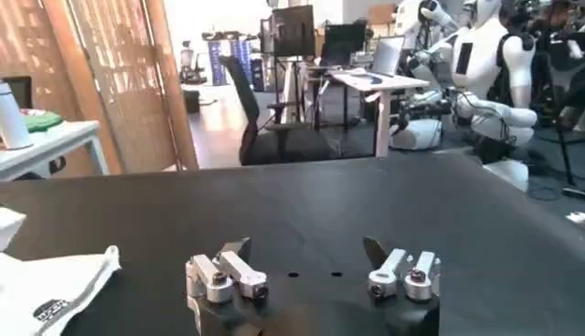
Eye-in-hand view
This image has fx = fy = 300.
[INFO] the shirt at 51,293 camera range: 0.35 meters
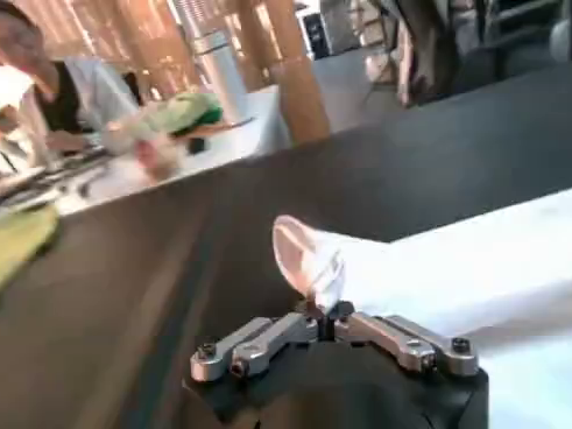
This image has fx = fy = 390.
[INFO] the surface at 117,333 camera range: 0.37 meters
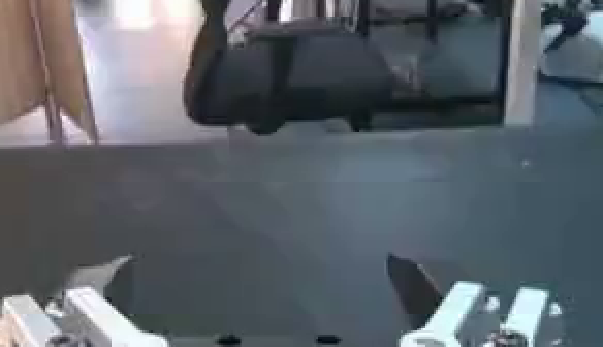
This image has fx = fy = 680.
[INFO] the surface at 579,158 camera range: 0.58 meters
